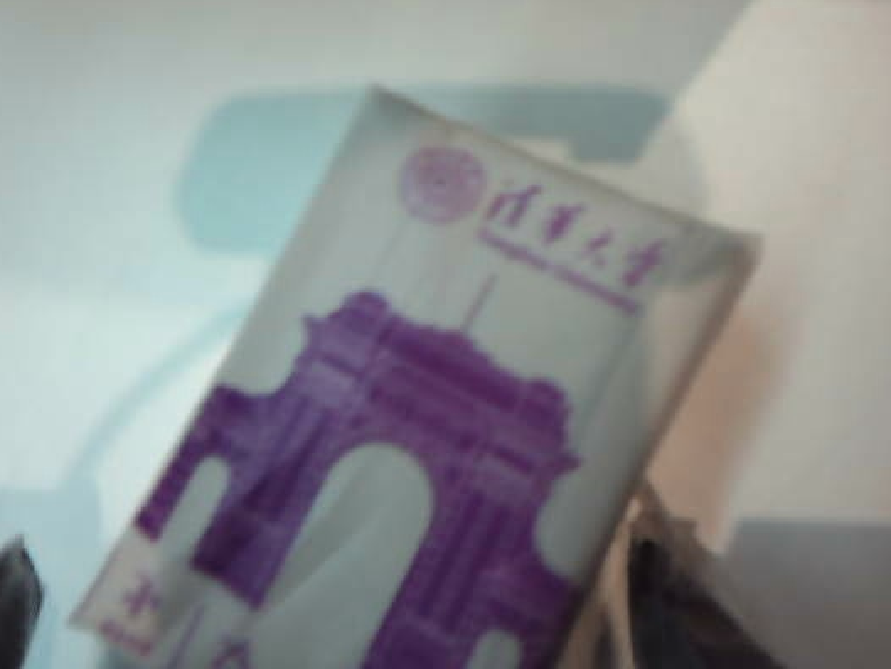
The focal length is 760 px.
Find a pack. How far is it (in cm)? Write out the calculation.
Position in the image: (435, 450)
Endpoints: (231, 349), (611, 535)
Size in pixels = √((611 - 231)² + (535 - 349)²) = 423 px
Physical size ≈ 4.8 cm
Distance from the camera = focal length · physical size / size in pixels = 760 · 4.8 / 423 = 8.6 cm
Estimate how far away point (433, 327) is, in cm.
8.9
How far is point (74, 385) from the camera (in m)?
0.127
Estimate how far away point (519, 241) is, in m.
0.091
